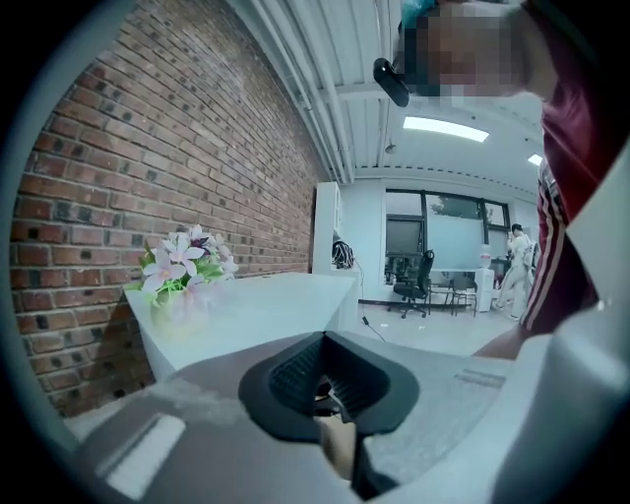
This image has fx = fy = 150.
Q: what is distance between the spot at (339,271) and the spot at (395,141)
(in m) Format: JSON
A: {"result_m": 2.34}
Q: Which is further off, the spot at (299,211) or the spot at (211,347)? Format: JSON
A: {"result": "spot at (299,211)"}
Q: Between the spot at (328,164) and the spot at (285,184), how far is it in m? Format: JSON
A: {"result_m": 1.63}
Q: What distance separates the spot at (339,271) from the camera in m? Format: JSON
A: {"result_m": 1.77}
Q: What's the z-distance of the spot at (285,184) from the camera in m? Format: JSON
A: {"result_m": 1.25}
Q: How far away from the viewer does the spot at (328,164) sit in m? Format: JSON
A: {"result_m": 2.44}
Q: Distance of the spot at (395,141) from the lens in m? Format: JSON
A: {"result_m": 1.96}
